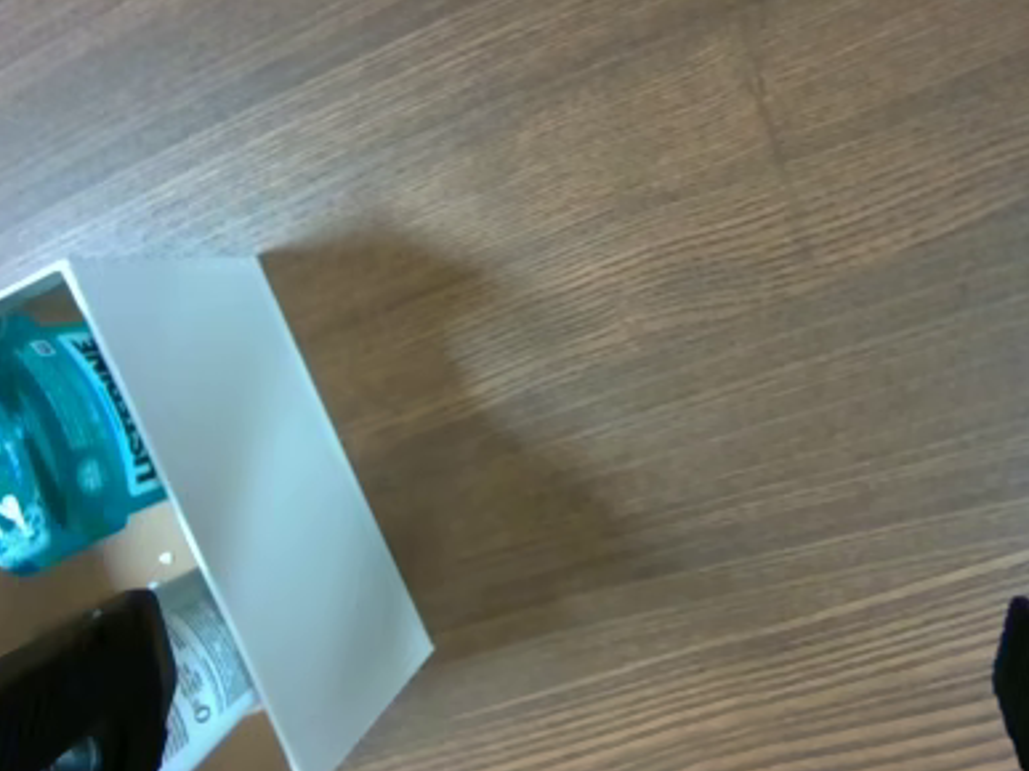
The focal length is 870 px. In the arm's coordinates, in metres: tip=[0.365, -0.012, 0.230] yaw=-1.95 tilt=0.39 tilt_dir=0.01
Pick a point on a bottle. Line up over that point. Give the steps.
Bottle: pixel (9, 453)
Spot straight below the gripper: (709, 367)
Error right in the picture ~ -0.185 m
Error up in the picture ~ -0.012 m
Picture right, in the arm's axes = (cos(yaw), sin(yaw)) = (cos(-1.95), sin(-1.95)) = (-0.370, -0.929)
Picture up, in the arm's axes = (-sin(yaw), cos(yaw)) = (0.929, -0.370)
Move = error right * picture right + error up * picture up = -0.185 * (-0.370, -0.929) + (-0.012) * (0.929, -0.370) = (0.057, 0.176) m
New position = tip + move = (0.365, -0.012) + (0.057, 0.176) = (0.422, 0.164) m
Distance to move = sqrt(0.057**2 + 0.176**2) = 0.185 m
Already lined up (within 0.02 m)? 0.185 >= 0.02, so no
